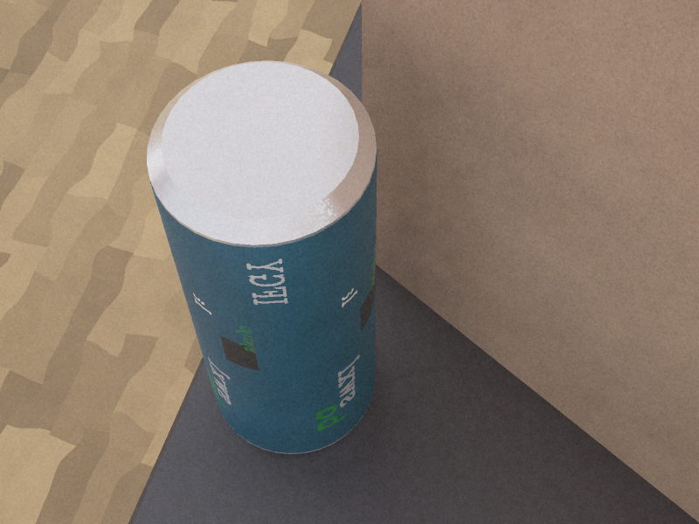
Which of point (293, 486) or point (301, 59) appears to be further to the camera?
point (301, 59)

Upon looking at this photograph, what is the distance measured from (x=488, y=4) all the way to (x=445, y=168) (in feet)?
0.228

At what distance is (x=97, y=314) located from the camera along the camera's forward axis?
109.2 centimetres

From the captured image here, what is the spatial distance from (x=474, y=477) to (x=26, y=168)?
3.136ft

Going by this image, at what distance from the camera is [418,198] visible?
0.324 meters

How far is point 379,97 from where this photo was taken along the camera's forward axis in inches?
11.86

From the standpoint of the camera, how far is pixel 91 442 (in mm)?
1020

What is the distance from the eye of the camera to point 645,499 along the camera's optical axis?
335 millimetres

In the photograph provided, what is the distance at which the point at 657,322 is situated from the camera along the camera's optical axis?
0.274 m

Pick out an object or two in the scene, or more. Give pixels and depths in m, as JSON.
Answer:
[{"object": "can", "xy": [274, 245], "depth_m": 0.233}]

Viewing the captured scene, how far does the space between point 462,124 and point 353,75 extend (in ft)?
0.508

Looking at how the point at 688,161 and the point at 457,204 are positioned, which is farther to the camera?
the point at 457,204

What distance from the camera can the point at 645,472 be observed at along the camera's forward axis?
335mm

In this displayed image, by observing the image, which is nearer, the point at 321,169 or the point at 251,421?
the point at 321,169

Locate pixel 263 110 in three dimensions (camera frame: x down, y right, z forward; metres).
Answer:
(-0.035, -0.020, 0.246)

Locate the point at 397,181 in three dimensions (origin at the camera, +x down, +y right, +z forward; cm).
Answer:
(-2.5, 1.5, 32.7)

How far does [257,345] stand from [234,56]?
1.037m

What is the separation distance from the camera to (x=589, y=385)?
0.324 meters
